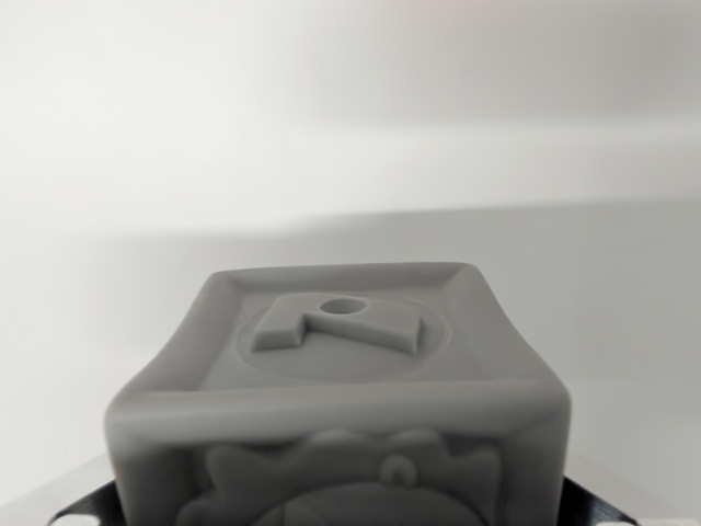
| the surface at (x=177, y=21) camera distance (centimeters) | 15 |
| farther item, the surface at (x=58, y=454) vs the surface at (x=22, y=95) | surface at (x=58, y=454) |
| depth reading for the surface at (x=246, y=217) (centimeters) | 16 |
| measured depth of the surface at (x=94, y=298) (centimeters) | 17 |
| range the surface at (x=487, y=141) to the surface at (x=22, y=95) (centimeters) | 13 |
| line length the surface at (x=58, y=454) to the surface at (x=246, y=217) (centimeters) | 10 |
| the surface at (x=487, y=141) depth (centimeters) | 16 |
